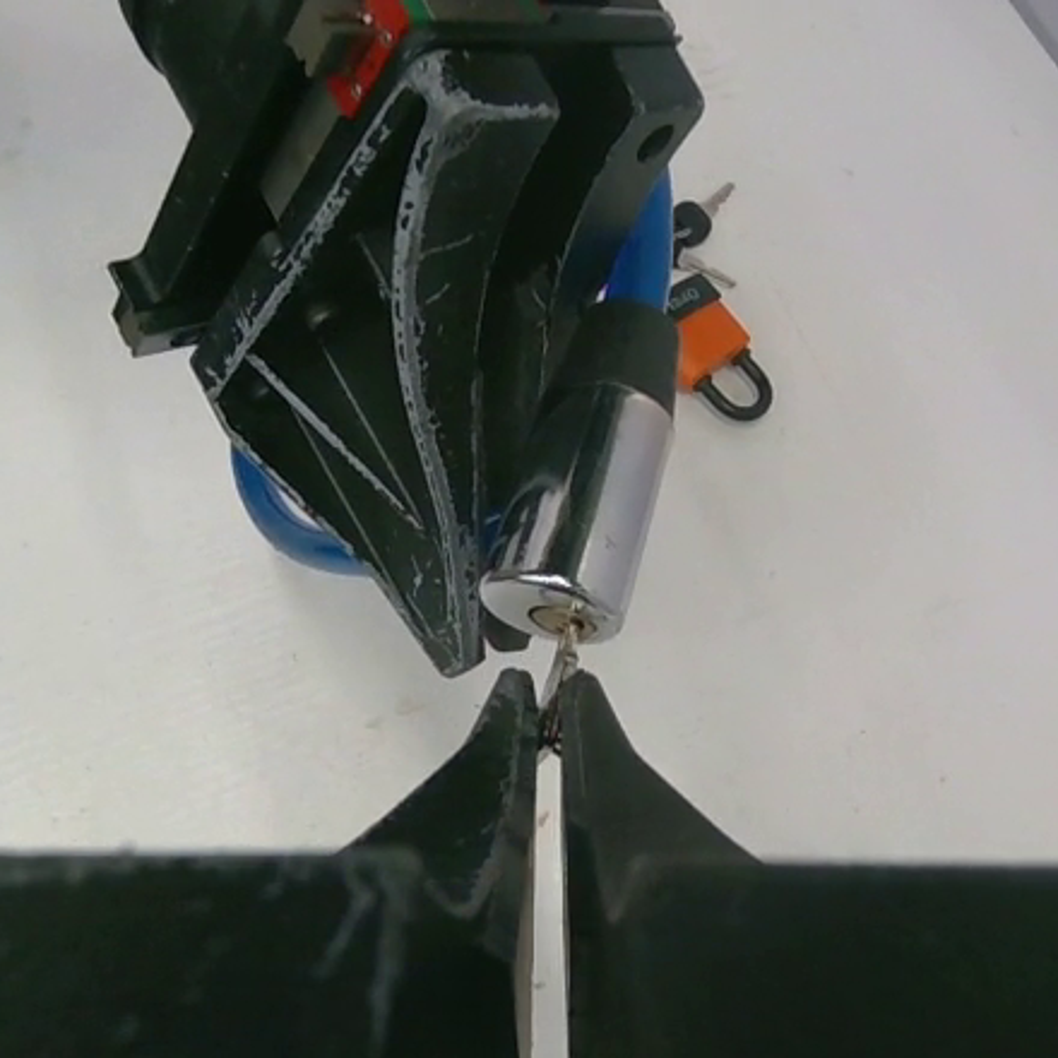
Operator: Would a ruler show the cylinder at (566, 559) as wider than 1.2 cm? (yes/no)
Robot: Yes
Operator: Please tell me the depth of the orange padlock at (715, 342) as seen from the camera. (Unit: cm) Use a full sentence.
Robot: Along the camera's viewing axis, the orange padlock at (715, 342) is 43.0 cm out.
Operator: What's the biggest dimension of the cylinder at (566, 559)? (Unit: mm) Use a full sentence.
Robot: The actual length of the cylinder at (566, 559) is close to 63 mm.
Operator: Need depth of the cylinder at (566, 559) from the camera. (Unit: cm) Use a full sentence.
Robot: In this image, the depth of the cylinder at (566, 559) is roughly 15.0 cm.
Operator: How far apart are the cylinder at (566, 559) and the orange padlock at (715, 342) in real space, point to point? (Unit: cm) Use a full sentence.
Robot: Measured point to point, the cylinder at (566, 559) and the orange padlock at (715, 342) are 30.7 cm apart.
